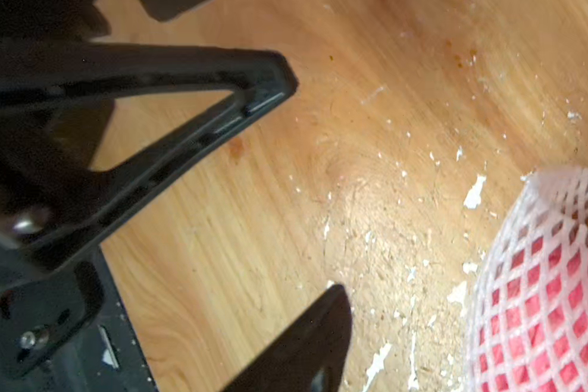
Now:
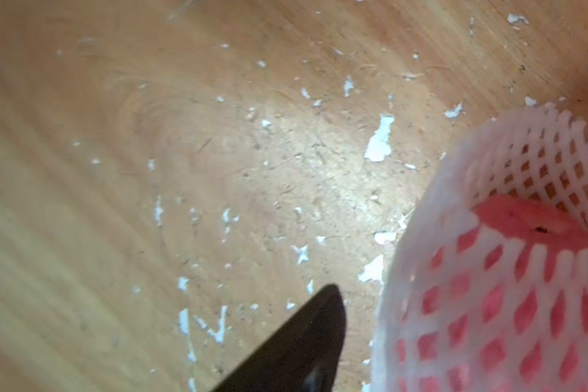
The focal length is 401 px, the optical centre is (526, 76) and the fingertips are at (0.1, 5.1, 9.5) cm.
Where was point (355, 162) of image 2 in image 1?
[456, 207]
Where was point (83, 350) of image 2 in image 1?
[256, 328]
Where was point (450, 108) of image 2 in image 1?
[524, 174]
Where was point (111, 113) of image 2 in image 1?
[315, 159]
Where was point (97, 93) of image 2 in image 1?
[311, 146]
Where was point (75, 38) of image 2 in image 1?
[307, 112]
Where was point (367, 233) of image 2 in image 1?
[457, 262]
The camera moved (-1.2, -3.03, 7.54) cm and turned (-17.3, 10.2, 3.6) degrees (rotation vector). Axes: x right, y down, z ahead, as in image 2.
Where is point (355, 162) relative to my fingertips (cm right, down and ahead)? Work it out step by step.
Same point in image 1: (456, 207)
Lens distortion: small, but non-square pixels can throw off triangulation
Estimated depth ≈ 17.0 cm
Right of the camera ≈ -7.3 cm
Down from the camera ≈ 3.4 cm
From the fingertips = (right, down, depth) − fingertips = (-7.3, 3.4, 17.0) − (0.1, 5.1, 9.5) = (-7.4, -1.7, 7.5) cm
Would closing now pinch that exact spot? no
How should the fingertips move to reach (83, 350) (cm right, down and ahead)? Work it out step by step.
Same point in image 1: (256, 328)
Lens distortion: small
Without the rotation = (256, 328) rotated by (17.3, -10.2, -3.6) degrees = (202, 221)
Parallax in y = 221 − 350 = -129 px
Pixels from centre = 221 − 76 = 145 px
Depth = (focal length × move down − pixels from centre × move ahead) / parallax = (401 × (-3.03) − 145 × 7.54) / (-129) = (-1215.03 − 1093.3) / (-129) = -2308.33 / (-129) = 17.9 cm
Right of the camera ≈ -19.9 cm
Down from the camera ≈ 11.5 cm
From the fingertips = (right, down, depth) − fingertips = (-19.9, 11.5, 17.9) − (0.1, 5.1, 9.5) = (-20.0, 6.4, 8.4) cm
Would closing now pinch that exact spot? no
